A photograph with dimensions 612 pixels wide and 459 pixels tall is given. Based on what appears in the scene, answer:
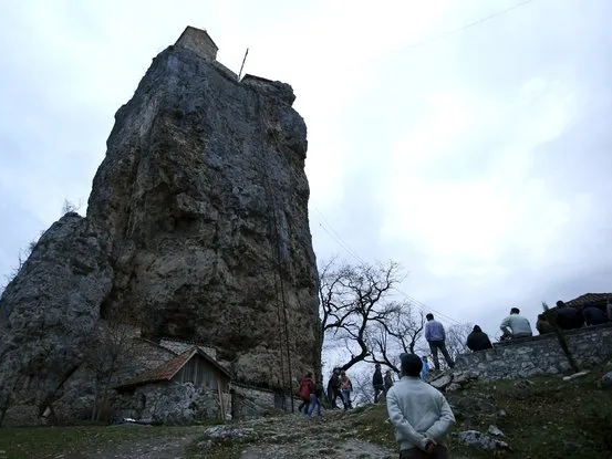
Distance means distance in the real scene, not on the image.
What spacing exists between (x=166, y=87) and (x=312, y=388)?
2501cm

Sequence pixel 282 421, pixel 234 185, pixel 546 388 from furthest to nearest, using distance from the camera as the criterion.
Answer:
pixel 234 185
pixel 282 421
pixel 546 388

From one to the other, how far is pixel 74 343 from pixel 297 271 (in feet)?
50.9

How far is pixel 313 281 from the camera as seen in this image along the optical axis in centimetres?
3316

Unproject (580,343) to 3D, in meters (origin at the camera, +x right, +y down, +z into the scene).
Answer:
(7.48, 3.11, 12.68)

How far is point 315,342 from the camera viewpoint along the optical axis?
30444mm

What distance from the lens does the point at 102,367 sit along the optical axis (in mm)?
21232

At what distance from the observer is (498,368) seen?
44.0 feet

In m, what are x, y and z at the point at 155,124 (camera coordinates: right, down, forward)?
(-10.25, -7.15, 30.65)

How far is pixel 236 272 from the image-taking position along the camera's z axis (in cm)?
2789

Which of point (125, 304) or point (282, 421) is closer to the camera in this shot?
point (282, 421)

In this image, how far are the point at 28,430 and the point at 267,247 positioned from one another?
684 inches

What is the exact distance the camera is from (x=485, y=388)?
493 inches

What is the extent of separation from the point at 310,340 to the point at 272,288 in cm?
435

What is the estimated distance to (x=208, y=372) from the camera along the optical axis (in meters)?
21.9

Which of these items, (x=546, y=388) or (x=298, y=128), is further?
(x=298, y=128)

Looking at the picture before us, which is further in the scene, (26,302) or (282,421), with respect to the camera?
(26,302)

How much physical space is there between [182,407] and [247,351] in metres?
7.76

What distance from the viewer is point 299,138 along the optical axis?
4038 cm

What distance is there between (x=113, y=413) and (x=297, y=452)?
13.6m

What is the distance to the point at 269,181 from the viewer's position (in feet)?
112

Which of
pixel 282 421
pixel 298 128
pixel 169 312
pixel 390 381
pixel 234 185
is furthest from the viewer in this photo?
pixel 298 128

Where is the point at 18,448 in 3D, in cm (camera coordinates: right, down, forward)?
(-799, 608, 1239)
